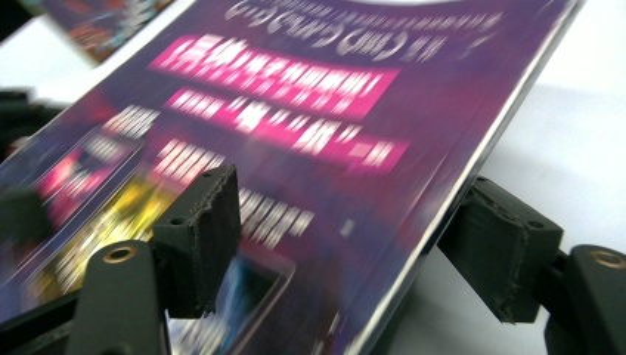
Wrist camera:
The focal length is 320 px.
1. Do you think the book at pixel (318, 126) or the spot at pixel (366, 308) is closer to the camera? Return JSON.
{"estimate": "spot at pixel (366, 308)"}
2. What distance is the spot at pixel (393, 224) from the camera at in cm? Return JSON.
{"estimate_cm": 8.0}
3. The spot at pixel (557, 309) further away than the spot at pixel (347, 157)? Return JSON.
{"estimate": false}
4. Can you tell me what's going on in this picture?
A black gripper is reaching around a tilted purple book or magazine with pink banners, above a white surface.
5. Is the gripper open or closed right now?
Open, with its fingers apart
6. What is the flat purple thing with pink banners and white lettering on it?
A book or magazine
7. Is the spot at pixel (485, 290) or the spot at pixel (67, 243) the nearer one? Return JSON.
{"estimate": "spot at pixel (485, 290)"}
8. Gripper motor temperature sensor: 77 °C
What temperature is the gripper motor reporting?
The gripper motor is reporting 77 °C.
